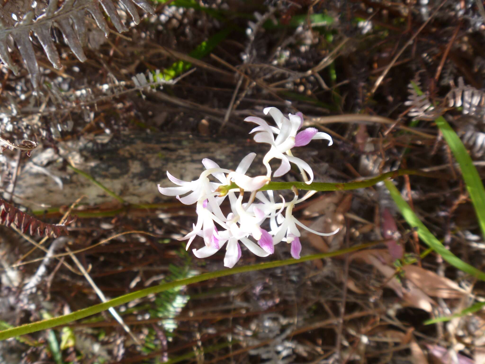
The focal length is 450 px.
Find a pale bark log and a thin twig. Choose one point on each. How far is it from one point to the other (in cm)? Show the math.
Pale bark log: pixel (124, 168), depth ≈ 25.4 cm
Thin twig: pixel (102, 296), depth ≈ 25.2 cm
Gap in the image plane ≈ 7.3 cm
Depth gap = 25.4 − 25.2 = 0.2 cm
Straight-line distance = √(gap in the image plane² + depth gap²) = √(7.3² + 0.2²) = 7.3 cm
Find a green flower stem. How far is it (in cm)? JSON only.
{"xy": [338, 185], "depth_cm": 16.5}
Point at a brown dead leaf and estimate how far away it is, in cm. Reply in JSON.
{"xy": [392, 281], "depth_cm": 27.6}
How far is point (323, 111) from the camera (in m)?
0.282
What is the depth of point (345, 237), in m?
0.276
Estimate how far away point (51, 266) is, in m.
0.287
